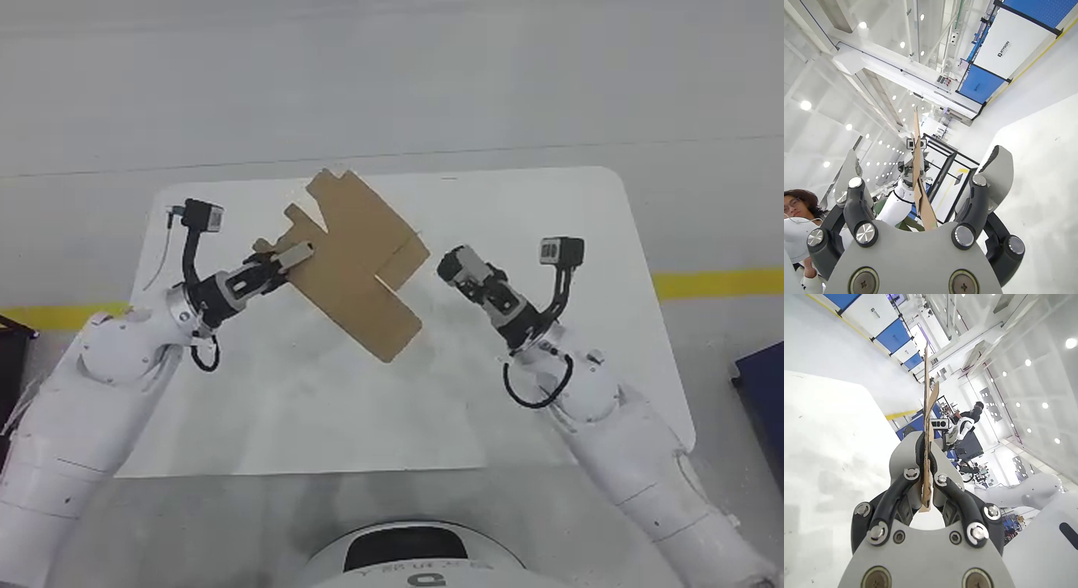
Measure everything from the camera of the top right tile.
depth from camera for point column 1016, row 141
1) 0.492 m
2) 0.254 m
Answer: 1
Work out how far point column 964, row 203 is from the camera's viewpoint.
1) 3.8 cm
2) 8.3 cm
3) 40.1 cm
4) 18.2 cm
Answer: 2
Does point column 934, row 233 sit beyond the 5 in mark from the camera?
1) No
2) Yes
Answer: 1
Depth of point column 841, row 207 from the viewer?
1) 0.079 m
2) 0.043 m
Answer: 1
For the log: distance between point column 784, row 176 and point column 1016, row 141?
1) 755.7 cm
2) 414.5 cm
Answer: 2
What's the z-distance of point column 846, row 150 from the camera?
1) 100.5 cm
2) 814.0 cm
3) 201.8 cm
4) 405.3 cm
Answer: 4
